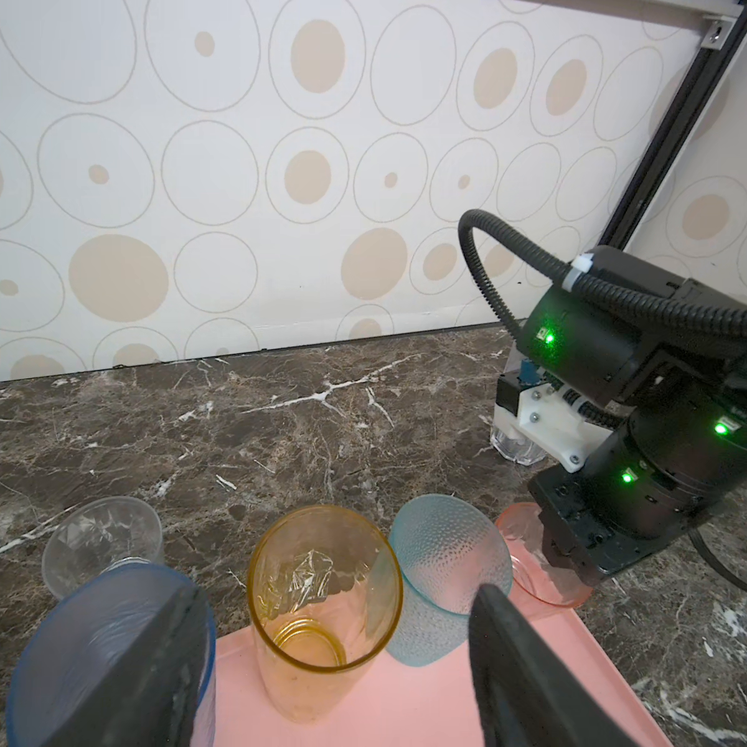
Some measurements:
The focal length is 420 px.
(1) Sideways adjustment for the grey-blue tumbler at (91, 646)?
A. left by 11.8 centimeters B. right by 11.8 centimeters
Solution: A
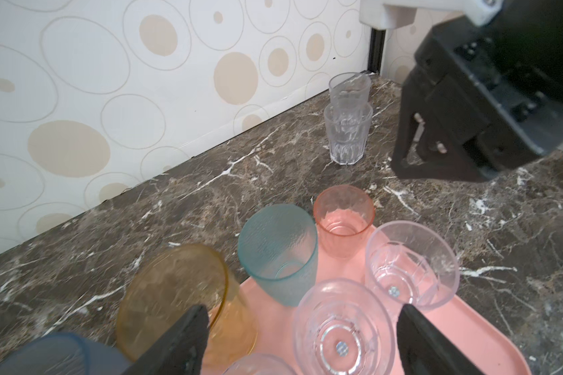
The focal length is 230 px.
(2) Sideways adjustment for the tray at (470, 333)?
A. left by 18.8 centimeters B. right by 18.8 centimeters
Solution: B
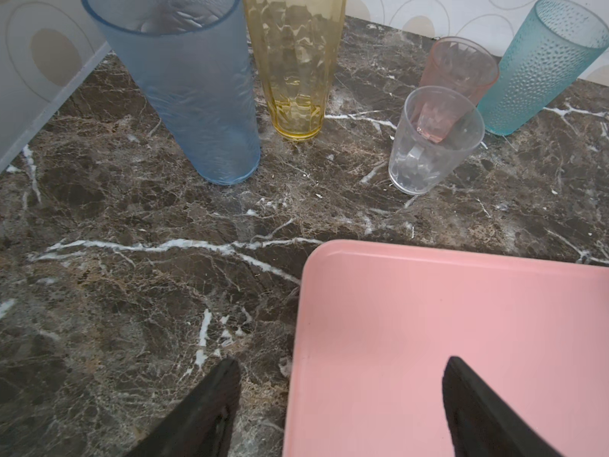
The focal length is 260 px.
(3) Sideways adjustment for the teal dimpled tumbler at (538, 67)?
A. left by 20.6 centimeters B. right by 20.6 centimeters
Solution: B
